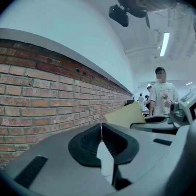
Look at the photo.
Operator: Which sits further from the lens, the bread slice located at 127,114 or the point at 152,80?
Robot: The point at 152,80
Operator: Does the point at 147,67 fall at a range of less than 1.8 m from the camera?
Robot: No
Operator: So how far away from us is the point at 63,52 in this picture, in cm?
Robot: 29.7 cm
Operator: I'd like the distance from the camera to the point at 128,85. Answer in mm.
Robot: 1528 mm
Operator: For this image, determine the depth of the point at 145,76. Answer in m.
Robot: 2.487 m
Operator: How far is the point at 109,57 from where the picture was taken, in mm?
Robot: 655 mm
